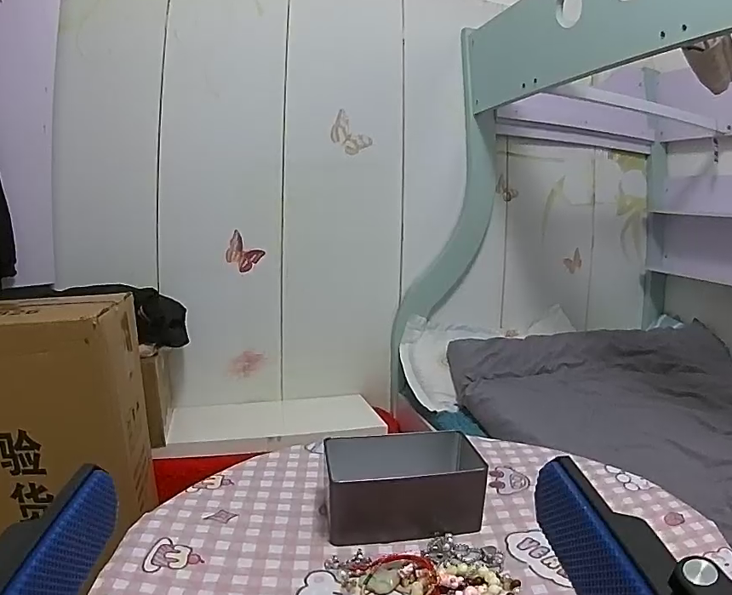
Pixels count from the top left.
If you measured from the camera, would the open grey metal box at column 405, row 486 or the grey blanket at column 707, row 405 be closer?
the open grey metal box
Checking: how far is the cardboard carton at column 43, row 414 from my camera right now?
85.0 cm
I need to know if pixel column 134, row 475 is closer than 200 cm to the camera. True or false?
true
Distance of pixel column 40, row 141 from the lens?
132.5 cm
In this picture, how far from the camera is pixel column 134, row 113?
144.9 cm
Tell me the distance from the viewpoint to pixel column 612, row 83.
185.4 cm
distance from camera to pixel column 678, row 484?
84.0 cm
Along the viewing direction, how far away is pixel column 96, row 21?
136.4 cm
